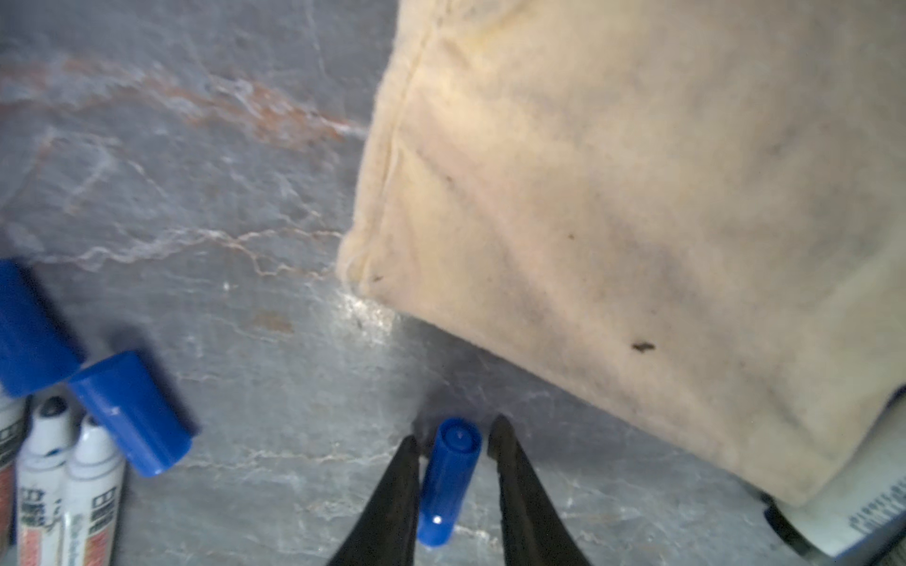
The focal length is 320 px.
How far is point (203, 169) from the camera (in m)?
0.075
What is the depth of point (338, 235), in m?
0.078
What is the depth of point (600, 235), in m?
0.067
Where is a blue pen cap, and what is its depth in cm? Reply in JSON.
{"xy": [114, 387], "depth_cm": 8.8}
